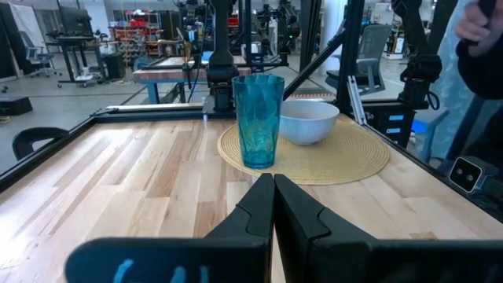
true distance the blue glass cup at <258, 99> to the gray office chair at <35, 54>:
5545 millimeters
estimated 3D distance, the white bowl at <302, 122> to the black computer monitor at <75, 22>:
4945 millimeters
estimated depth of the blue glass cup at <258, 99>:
415 millimeters
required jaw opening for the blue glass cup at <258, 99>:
72 millimeters
